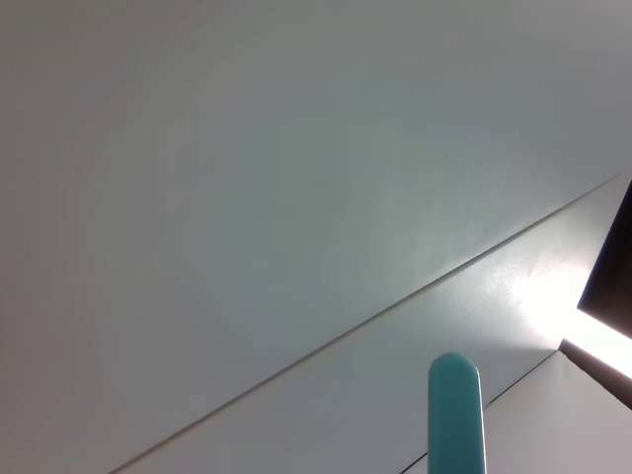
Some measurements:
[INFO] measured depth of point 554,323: 108.2cm
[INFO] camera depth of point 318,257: 51.2cm
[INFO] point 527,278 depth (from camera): 87.6cm
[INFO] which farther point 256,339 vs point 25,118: point 256,339
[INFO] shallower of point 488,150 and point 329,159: point 329,159
